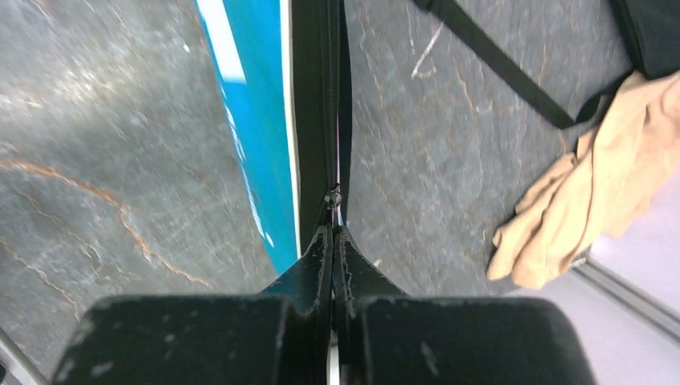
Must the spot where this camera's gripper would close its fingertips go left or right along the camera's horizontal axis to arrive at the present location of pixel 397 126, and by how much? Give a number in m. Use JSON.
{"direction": "right", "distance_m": 0.056}

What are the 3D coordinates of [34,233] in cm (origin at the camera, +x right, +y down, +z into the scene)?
(-22.0, 2.9, 24.9)

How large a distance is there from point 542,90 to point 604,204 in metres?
0.180

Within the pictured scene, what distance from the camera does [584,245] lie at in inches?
17.78

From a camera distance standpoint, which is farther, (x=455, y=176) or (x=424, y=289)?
(x=424, y=289)

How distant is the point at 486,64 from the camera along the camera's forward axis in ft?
1.060

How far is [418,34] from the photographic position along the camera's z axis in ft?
0.937

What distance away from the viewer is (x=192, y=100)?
0.247 meters

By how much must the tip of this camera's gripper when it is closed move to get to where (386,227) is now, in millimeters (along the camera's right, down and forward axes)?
(52, 19, 219)

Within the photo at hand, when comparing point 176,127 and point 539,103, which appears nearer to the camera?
point 176,127

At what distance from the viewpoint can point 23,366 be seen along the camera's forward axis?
29.1 cm

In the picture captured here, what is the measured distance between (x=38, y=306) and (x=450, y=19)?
40.7 cm

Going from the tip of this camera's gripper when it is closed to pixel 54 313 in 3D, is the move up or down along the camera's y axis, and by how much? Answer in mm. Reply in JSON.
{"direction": "down", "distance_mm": 81}

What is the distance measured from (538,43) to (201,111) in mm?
317

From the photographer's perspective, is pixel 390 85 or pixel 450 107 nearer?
pixel 390 85

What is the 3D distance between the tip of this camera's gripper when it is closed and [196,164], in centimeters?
16.5

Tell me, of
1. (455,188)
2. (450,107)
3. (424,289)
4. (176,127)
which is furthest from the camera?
(424,289)

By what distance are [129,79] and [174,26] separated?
46 millimetres

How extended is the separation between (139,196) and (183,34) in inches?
4.89

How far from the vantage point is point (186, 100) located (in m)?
0.246

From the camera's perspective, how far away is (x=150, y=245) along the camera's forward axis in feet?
0.931

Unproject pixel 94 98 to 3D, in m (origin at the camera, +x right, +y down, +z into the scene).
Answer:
(-0.160, -0.063, 0.225)

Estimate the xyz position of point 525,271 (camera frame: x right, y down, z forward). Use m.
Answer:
(0.245, 0.102, 0.451)

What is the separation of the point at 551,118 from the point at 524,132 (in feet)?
0.112

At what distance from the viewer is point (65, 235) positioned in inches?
10.11

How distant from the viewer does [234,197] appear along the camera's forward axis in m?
0.292

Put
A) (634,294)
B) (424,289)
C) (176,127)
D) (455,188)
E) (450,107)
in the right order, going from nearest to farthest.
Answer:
1. (176,127)
2. (450,107)
3. (455,188)
4. (424,289)
5. (634,294)
